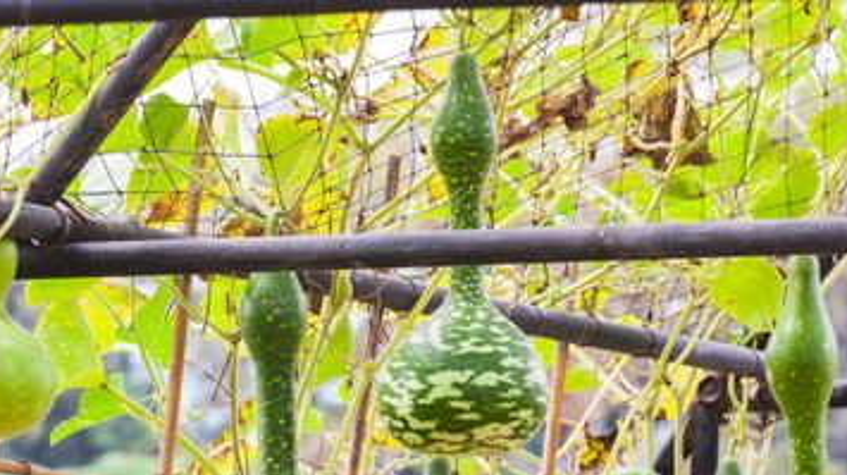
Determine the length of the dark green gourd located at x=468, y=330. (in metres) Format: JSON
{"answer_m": 0.35}

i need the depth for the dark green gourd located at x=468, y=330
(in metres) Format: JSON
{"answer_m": 2.34}

